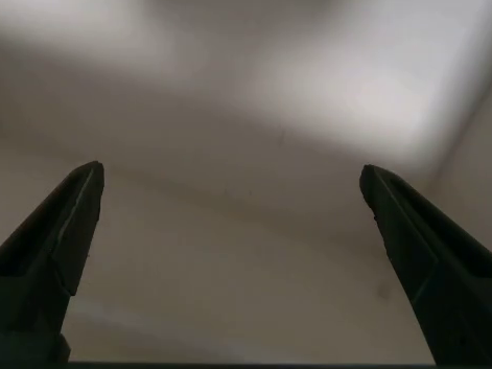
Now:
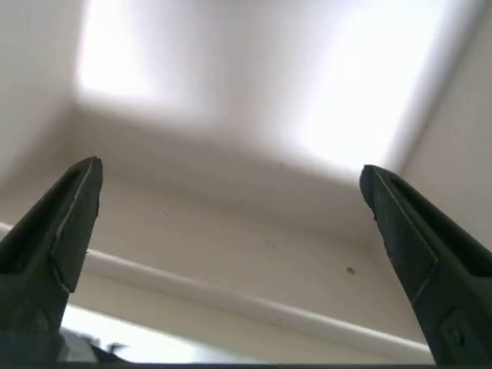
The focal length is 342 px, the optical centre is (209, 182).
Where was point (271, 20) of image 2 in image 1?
[226, 56]
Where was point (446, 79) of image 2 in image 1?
[452, 139]
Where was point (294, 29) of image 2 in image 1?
[256, 70]
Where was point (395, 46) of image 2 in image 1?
[388, 96]
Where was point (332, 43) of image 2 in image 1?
[307, 89]
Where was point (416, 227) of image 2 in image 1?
on the gripper
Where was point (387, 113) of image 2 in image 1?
hidden
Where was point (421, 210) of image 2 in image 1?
on the gripper
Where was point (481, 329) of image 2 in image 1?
on the gripper
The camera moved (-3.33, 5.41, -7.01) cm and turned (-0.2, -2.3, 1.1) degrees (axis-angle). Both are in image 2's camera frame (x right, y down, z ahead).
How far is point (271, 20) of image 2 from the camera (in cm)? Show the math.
Same point in image 1: (226, 56)
Lens distortion: small
Corrected for the turn = (226, 56) rotated by (0.2, 2.3, -1.1) degrees = (237, 54)
Parallax in x = 237 − 271 = -34 px
Pixels from centre = 237 − 209 = 28 px
Depth = (focal length × move right − pixels from centre × move ahead) ÷ parallax = (342 × (-3.33) − 28 × (-7.01)) ÷ (-34) = (-1138.86 − (-196.28)) ÷ (-34) = -942.58 ÷ (-34) = 27.7 cm
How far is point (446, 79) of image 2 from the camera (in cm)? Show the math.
Same point in image 1: (452, 139)
Lens distortion: small
Corrected for the turn = (452, 139) rotated by (0.2, 2.3, -1.1) degrees = (472, 132)
Parallax in y = 132 − 79 = 53 px
Pixels from centre = 132 − 182 = -50 px
Depth = (focal length × move down − pixels from centre × move ahead) ÷ parallax = (342 × 5.41 − (-50) × (-7.01)) ÷ 53 = (1850.22 − 350.5) ÷ 53 = 1499.72 ÷ 53 = 28.3 cm
